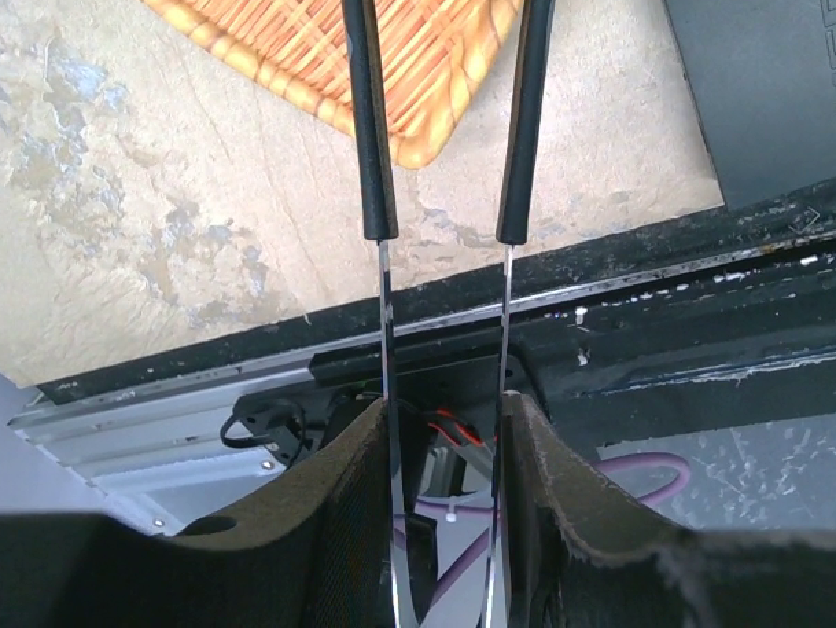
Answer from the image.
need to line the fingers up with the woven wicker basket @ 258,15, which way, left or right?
Left
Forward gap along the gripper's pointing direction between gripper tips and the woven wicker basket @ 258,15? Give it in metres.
0.138 metres
